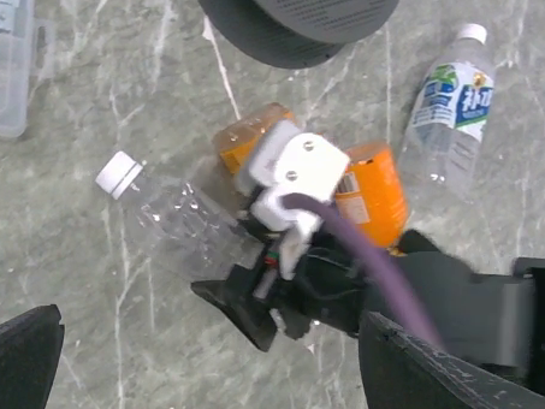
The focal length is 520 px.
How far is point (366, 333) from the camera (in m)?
0.141
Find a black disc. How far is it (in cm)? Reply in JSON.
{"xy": [330, 4], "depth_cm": 44.3}
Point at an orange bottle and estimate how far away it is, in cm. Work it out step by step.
Pixel: (235, 140)
Opposite edges: (221, 158), (278, 104)
Span in the image = sqrt((278 - 221)^2 + (158 - 104)^2) = 79 px
True span ≈ 6.4 cm
Distance = focal length * true span / span in the image = 520 * 6.4 / 79 = 42.1 cm
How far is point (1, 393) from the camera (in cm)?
11.2
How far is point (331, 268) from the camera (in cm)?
30.5
